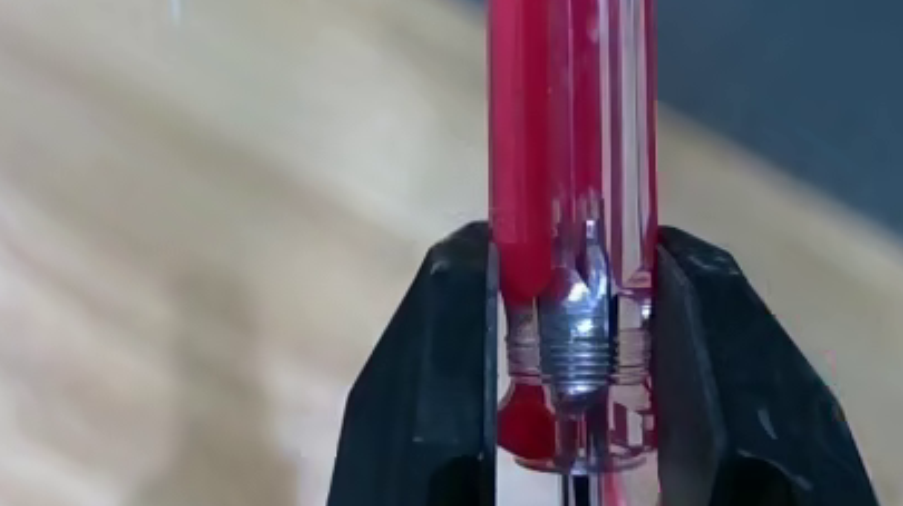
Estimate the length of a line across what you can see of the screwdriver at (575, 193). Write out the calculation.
Real size ≈ 2.3 cm
Edges: (489, 195), (656, 193)
Size in the image = sqrt((656 - 489)^2 + (195 - 193)^2) = 167 px
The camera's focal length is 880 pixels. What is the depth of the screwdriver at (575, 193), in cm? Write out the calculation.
Distance from the camera = focal length * real size / size in the image = 880 * 2.3 / 167 = 12.1 cm
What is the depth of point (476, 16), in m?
0.343
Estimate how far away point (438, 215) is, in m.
0.302
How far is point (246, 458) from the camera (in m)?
0.250
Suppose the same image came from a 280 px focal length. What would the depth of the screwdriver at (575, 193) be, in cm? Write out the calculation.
Distance from the camera = focal length * real size / size in the image = 280 * 2.3 / 167 = 3.9 cm
